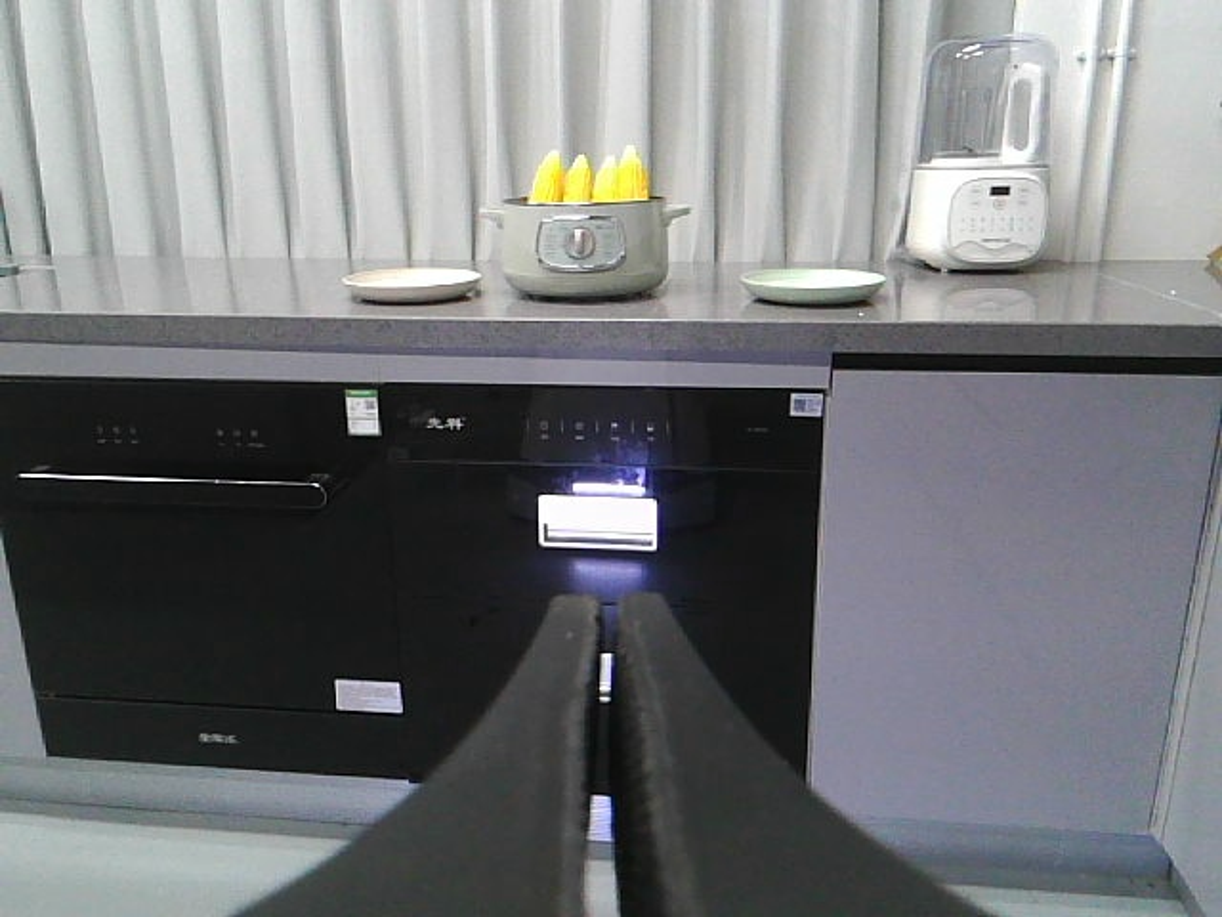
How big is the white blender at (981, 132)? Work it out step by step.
Actual size ~ 35.9 cm
Opposite edges: (974, 269), (986, 39)
Apparent size = sqrt((986 - 974)**2 + (269 - 39)**2) = 230 px
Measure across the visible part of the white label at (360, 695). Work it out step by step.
Actual size ~ 9.8 cm
Opposite edges: (336, 694), (401, 698)
Apparent size = sqrt((401 - 336)**2 + (698 - 694)**2) = 65 px
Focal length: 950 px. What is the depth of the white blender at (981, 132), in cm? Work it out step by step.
Depth = focal length * actual size / apparent size = 950 * 35.9 / 230 = 148.3 cm
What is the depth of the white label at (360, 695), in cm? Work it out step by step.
Depth = focal length * actual size / apparent size = 950 * 9.8 / 65 = 143.2 cm
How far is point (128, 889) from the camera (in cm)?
138.3
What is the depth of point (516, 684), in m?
0.091
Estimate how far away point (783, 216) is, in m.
1.757
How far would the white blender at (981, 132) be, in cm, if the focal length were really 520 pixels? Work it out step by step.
Depth = focal length * actual size / apparent size = 520 * 35.9 / 230 = 81.2 cm
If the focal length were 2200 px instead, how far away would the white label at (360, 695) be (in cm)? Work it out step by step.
Depth = focal length * actual size / apparent size = 2200 * 9.8 / 65 = 331.7 cm
